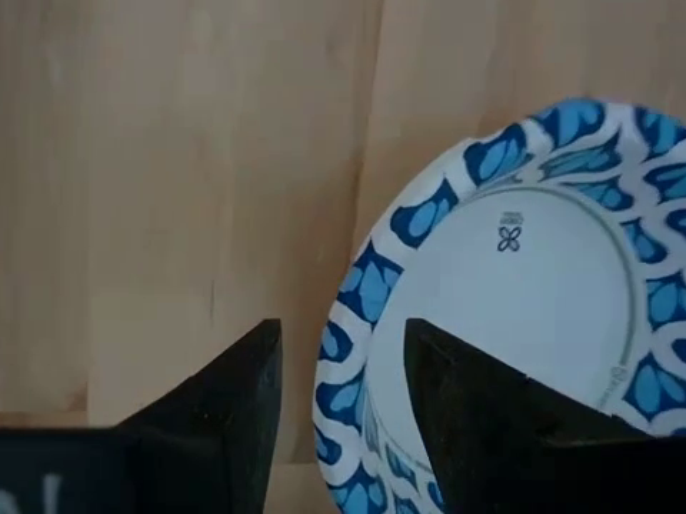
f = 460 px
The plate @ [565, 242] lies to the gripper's right.
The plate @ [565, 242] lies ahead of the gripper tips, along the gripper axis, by 10.2 cm.
